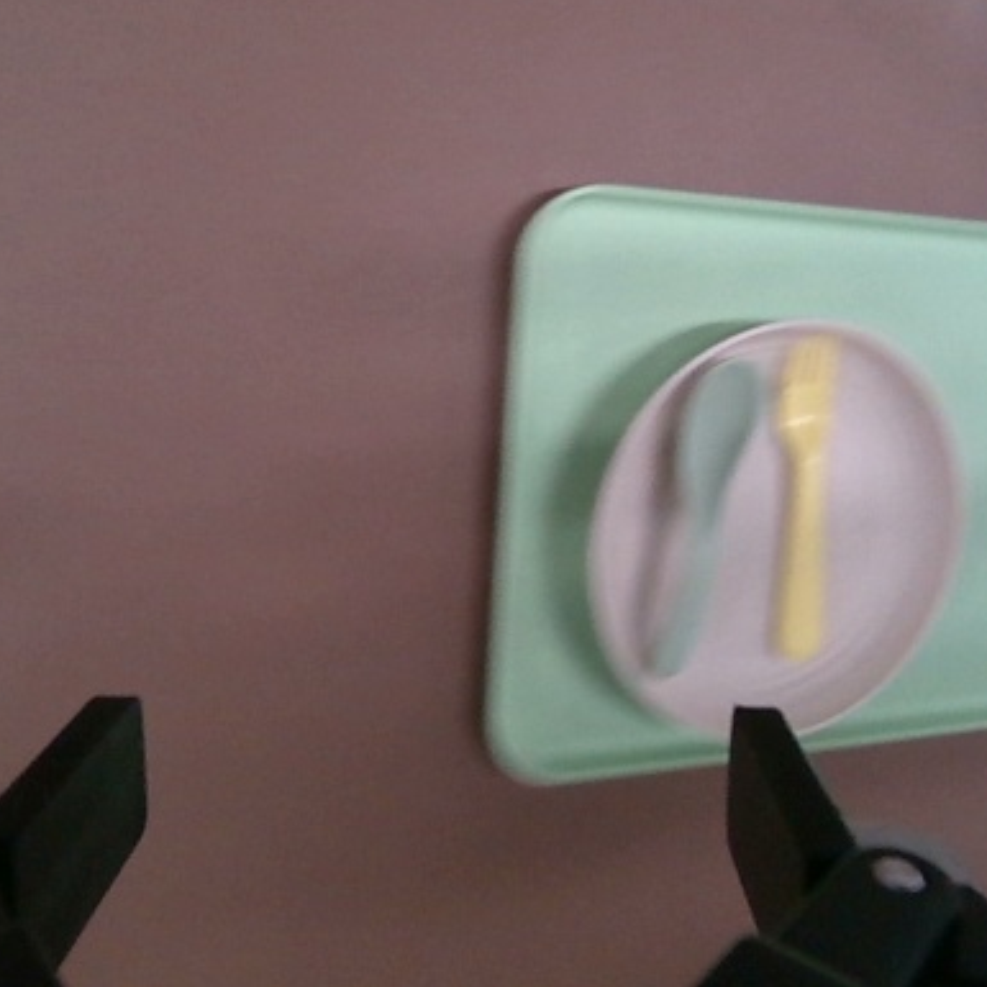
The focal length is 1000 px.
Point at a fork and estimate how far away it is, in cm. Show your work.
Position in the image: (813, 360)
Opposite edges: (793, 657), (809, 337)
Span in the image = √((809 − 793)² + (657 − 337)²) = 320 px
Real span ≈ 14.8 cm
Distance = focal length × real span / span in the image = 1000 × 14.8 / 320 = 46.2 cm
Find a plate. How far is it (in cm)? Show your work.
Position in the image: (893, 539)
Opposite edges: (709, 733), (845, 326)
Span in the image = √((845 − 709)² + (733 − 326)²) = 429 px
Real span ≈ 19.6 cm
Distance = focal length × real span / span in the image = 1000 × 19.6 / 429 = 45.7 cm
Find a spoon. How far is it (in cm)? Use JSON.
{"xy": [724, 406], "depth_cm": 43.3}
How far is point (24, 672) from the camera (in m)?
0.38
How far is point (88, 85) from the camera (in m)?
0.36
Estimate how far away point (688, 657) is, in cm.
44.8
